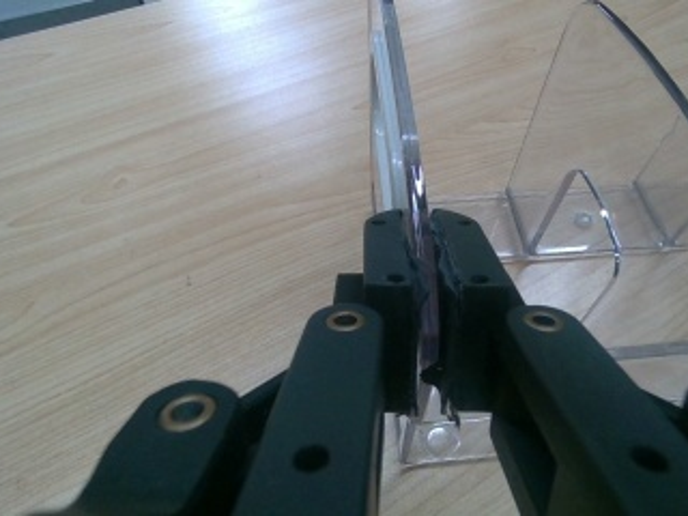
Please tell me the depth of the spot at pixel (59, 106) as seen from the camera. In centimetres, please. 34.2 cm
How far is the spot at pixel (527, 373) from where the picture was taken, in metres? 0.066 m
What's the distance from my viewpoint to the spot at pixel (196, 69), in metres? 0.357 m
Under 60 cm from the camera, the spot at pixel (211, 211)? yes
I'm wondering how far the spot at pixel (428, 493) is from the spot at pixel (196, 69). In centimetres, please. 32.4 cm
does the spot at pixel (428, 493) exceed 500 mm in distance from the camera no
